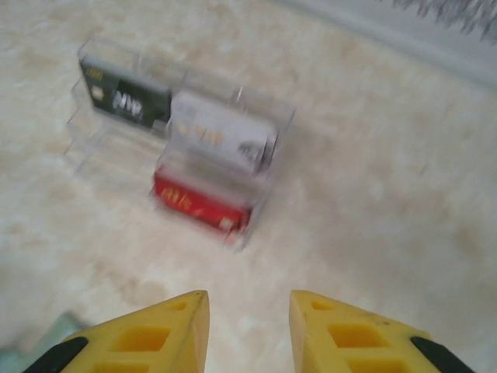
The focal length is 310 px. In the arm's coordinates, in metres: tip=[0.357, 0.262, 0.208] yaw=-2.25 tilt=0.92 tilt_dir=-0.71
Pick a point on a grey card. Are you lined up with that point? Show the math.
Grey card: at (221, 136)
Going straight down, the gripper lands at: (242, 330)
Gap right in the picture ≈ -0.018 m
Gap up in the picture ≈ 0.143 m
Picture right, in the arm's axes = (cos(yaw), sin(yaw)) = (cos(-2.25), sin(-2.25)) = (-0.628, -0.778)
Picture up, in the arm's axes = (-sin(yaw), cos(yaw)) = (0.778, -0.628)
Move = gap right * picture right + gap up * picture up = -0.018 * (-0.628, -0.778) + 0.143 * (0.778, -0.628) = (0.123, -0.076) m
New position = tip + move = (0.357, 0.262) + (0.123, -0.076) = (0.480, 0.186) m
Length of the move = sqrt(0.123^2 + (-0.076)^2) = 0.145 m
Lined up (within 0.02 m)? 0.145 >= 0.02, so no
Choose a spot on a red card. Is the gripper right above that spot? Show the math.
Red card: at (198, 204)
Going straight down, the gripper lands at: (242, 330)
Gap right in the picture ≈ -0.040 m
Gap up in the picture ≈ 0.100 m
Picture right, in the arm's axes = (cos(yaw), sin(yaw)) = (cos(-2.25), sin(-2.25)) = (-0.628, -0.778)
Picture up, in the arm's axes = (-sin(yaw), cos(yaw)) = (0.778, -0.628)
Move = gap right * picture right + gap up * picture up = -0.040 * (-0.628, -0.778) + 0.100 * (0.778, -0.628) = (0.103, -0.032) m
New position = tip + move = (0.357, 0.262) + (0.103, -0.032) = (0.460, 0.230) m
Length of the move = sqrt(0.103^2 + (-0.032)^2) = 0.108 m
Lined up (within 0.02 m)? 0.108 >= 0.02, so no
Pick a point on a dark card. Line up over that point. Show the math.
Dark card: at (125, 96)
Going straight down, the gripper lands at: (242, 330)
Gap right in the picture ≈ -0.104 m
Gap up in the picture ≈ 0.183 m
Picture right, in the arm's axes = (cos(yaw), sin(yaw)) = (cos(-2.25), sin(-2.25)) = (-0.628, -0.778)
Picture up, in the arm's axes = (-sin(yaw), cos(yaw)) = (0.778, -0.628)
Move = gap right * picture right + gap up * picture up = -0.104 * (-0.628, -0.778) + 0.183 * (0.778, -0.628) = (0.208, -0.034) m
New position = tip + move = (0.357, 0.262) + (0.208, -0.034) = (0.565, 0.228) m
Length of the move = sqrt(0.208^2 + (-0.034)^2) = 0.211 m
Already lined up (within 0.02 m)? 0.211 >= 0.02, so no
